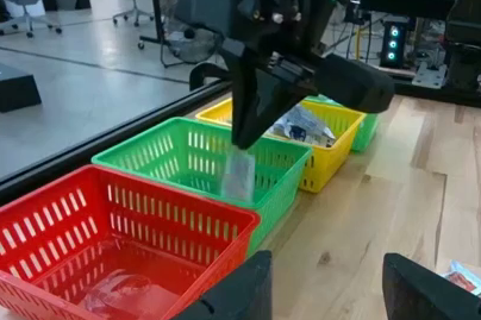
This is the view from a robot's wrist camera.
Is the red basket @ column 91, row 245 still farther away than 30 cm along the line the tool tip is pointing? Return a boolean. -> False
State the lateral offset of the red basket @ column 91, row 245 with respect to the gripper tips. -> About 18.0 cm left, I think.
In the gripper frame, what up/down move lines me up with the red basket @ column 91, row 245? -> It's 8.6 cm down in the gripper's frame.
